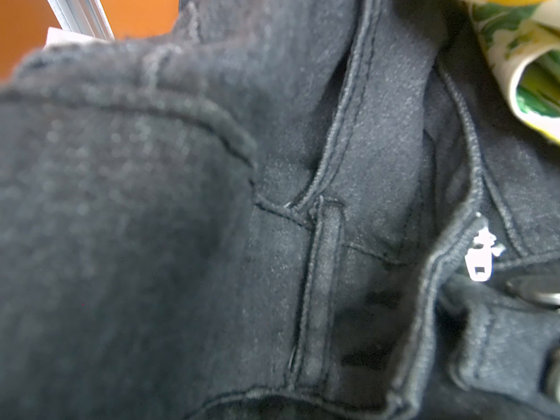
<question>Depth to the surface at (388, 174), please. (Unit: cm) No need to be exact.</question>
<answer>10 cm.</answer>
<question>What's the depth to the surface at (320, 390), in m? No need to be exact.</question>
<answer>0.08 m.</answer>
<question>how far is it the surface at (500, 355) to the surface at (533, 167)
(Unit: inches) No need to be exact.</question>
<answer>2 in.</answer>
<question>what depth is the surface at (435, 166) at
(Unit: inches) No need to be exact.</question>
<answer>4 in.</answer>
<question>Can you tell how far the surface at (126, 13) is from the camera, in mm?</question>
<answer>393 mm.</answer>
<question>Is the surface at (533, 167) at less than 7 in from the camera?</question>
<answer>Yes.</answer>
